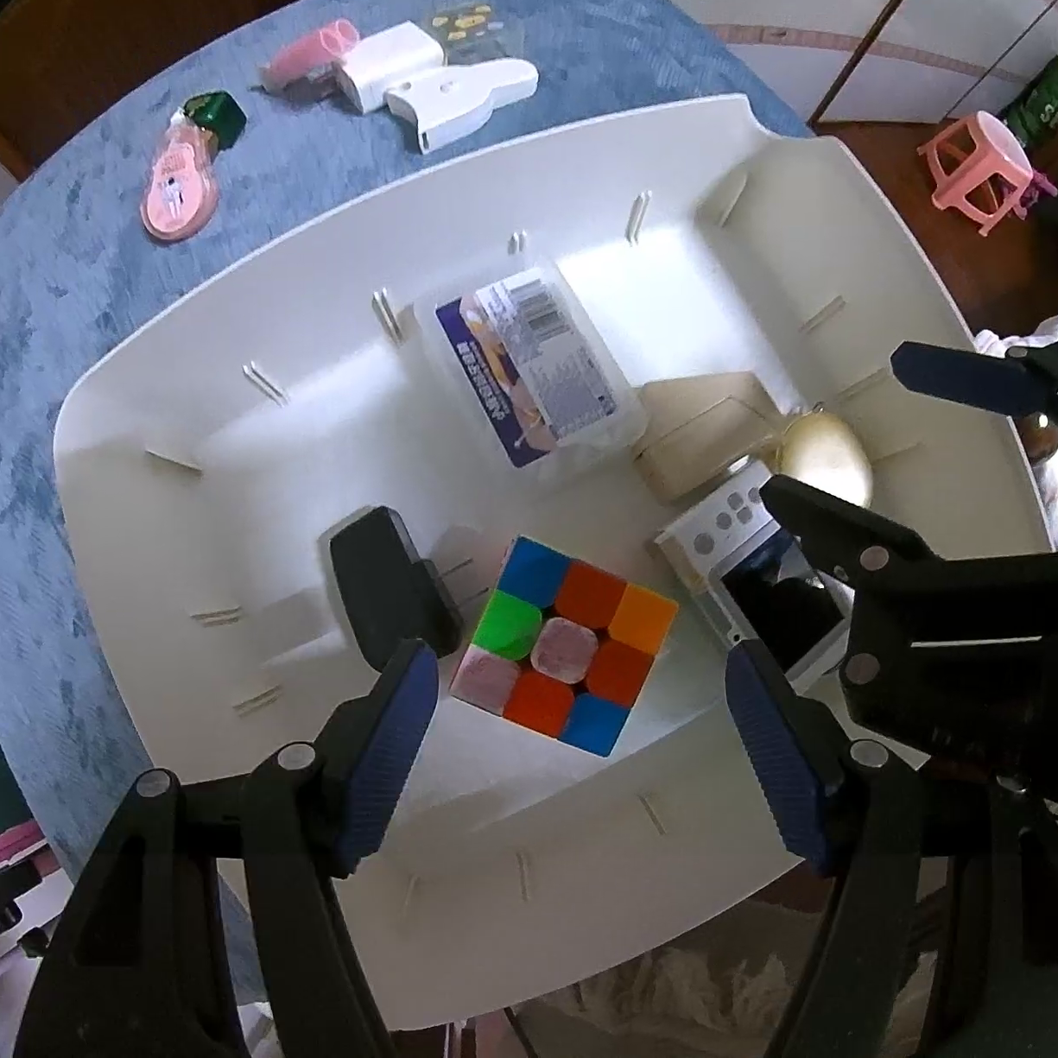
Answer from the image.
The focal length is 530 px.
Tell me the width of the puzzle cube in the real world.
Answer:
It measures about 0.052 meters.
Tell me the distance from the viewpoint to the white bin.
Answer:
Roughly 0.153 meters from the viewpoint.
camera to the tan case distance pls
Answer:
I'd estimate 0.197 meters.
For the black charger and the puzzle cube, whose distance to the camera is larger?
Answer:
My answer is the black charger.
